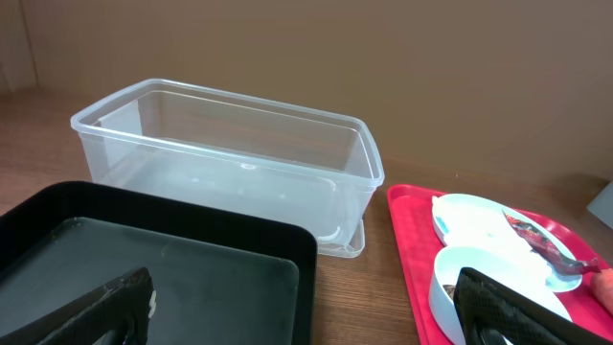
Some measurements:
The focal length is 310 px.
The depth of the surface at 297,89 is 58.3 cm.
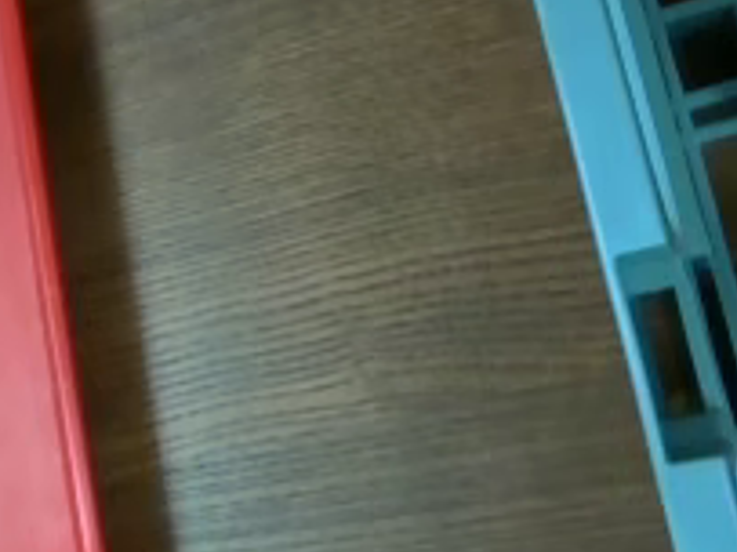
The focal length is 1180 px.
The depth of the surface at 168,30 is 30.4 cm.
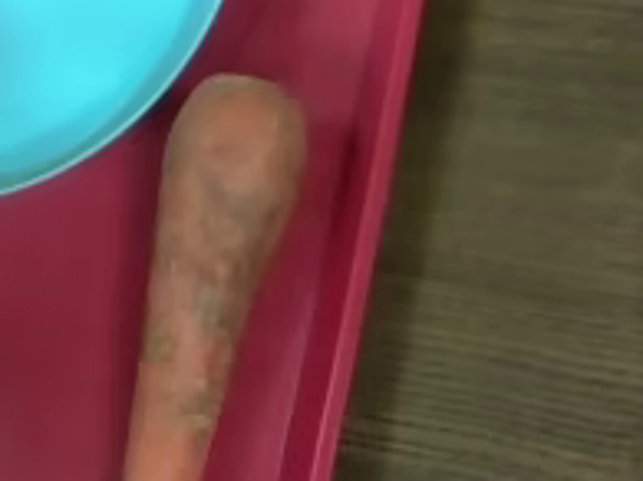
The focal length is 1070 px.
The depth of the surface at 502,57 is 31.9 cm.
